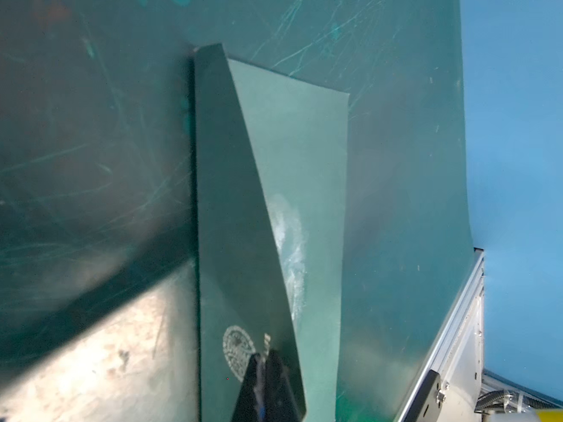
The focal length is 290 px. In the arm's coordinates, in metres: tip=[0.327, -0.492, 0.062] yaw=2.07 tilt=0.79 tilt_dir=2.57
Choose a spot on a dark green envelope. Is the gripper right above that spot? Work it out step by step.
Dark green envelope: pixel (271, 123)
Where the gripper would land: (224, 318)
Error right in the picture ~ 0.042 m
Error up in the picture ~ 0.075 m
Picture right, in the arm's axes = (cos(yaw), sin(yaw)) = (cos(2.07), sin(2.07)) = (-0.479, 0.878)
Picture up, in the arm's axes = (-sin(yaw), cos(yaw)) = (-0.878, -0.479)
Move = error right * picture right + error up * picture up = 0.042 * (-0.479, 0.878) + 0.075 * (-0.878, -0.479) = (-0.086, 0.001) m
Goal = tip + move = (0.327, -0.492) + (-0.086, 0.001) = (0.241, -0.491) m
Distance to move = sqrt((-0.086)**2 + 0.001**2) = 0.086 m
Lined up (within 0.02 m)? 0.086 >= 0.02, so no
